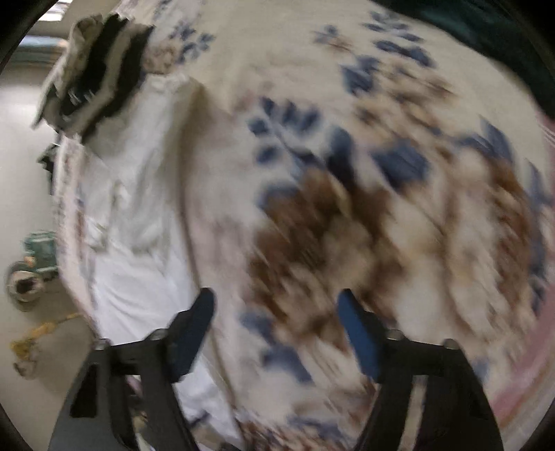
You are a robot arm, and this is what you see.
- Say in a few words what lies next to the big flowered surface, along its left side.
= pale, whitish cloth
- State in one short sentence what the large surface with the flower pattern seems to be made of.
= It seems to be made of fabric.
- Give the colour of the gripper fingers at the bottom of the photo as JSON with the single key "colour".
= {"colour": "black"}
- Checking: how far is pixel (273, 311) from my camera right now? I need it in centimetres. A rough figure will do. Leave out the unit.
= 19
